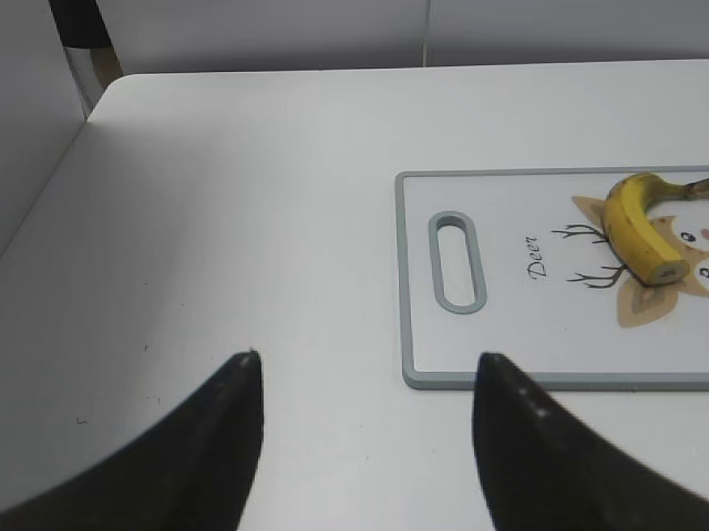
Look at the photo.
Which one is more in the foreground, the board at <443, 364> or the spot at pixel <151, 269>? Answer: board at <443, 364>
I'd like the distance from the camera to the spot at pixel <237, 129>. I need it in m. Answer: 0.606
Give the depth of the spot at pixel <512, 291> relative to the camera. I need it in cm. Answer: 42.8
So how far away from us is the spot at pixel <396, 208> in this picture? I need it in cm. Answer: 50.0
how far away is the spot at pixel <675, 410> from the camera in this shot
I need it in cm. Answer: 36.3
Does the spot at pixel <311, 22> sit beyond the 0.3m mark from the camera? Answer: yes
